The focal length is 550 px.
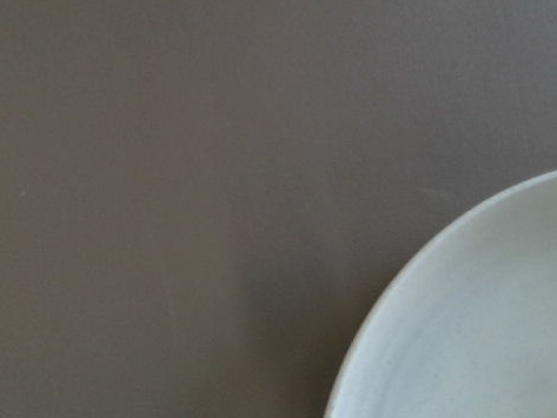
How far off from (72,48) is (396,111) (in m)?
0.10

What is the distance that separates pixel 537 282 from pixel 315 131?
0.09 meters

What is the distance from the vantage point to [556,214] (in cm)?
17.0

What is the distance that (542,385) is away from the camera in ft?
0.56

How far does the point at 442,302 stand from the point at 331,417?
4.9 centimetres

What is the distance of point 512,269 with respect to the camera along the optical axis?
17.2 centimetres

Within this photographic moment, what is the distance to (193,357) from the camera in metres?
0.17

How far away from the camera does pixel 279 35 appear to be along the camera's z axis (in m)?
0.18

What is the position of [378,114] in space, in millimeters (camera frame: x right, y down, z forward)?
(33, -31, 181)

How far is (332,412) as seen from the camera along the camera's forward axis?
0.487 ft

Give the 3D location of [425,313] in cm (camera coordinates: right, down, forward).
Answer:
(4.5, 3.2, 16.5)

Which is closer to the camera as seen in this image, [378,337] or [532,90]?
[378,337]

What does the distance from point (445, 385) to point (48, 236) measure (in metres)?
0.13

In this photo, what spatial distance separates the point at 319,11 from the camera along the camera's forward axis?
18.3 centimetres

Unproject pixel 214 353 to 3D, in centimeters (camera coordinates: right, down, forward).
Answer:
(-2.0, 4.4, 16.6)

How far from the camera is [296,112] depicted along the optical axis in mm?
178

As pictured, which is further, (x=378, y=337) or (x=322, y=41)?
(x=322, y=41)

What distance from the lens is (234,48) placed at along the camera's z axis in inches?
6.99

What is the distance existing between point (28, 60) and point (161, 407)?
0.11 meters

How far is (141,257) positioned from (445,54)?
12.0 cm
